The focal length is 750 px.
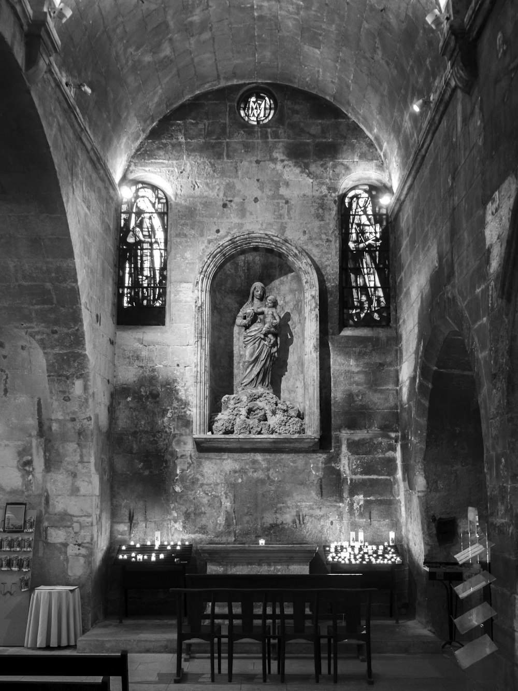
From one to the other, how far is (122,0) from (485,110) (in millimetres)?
4624

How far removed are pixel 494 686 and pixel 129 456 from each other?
5.97m

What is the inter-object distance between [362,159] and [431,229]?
3.21 m

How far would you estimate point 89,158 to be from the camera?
9.34m

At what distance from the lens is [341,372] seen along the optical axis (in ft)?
35.0

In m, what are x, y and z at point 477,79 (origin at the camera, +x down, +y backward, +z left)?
(-2.35, -6.62, -1.93)

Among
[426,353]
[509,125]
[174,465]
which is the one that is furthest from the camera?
[174,465]

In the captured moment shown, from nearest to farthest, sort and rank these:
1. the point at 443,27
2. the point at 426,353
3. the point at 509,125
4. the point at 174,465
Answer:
the point at 509,125, the point at 443,27, the point at 426,353, the point at 174,465

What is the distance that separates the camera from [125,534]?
10.2 m

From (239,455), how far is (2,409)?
322 centimetres

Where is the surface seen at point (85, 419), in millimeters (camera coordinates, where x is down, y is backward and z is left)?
(899, -9172, 2118)

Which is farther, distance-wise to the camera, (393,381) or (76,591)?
(393,381)

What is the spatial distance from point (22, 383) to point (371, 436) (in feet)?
15.5

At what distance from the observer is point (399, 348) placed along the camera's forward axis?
1065cm

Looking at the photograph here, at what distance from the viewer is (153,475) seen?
10398mm

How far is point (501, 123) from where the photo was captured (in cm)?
584

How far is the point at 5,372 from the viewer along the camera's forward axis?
915 cm

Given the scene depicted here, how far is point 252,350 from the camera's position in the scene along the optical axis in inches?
425

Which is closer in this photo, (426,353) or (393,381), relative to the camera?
(426,353)

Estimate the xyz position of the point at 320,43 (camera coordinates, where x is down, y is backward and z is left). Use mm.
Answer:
(-4096, -10195, -834)

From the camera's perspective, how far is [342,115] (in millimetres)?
11438

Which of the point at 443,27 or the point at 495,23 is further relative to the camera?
the point at 443,27

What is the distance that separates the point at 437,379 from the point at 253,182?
4.33 metres
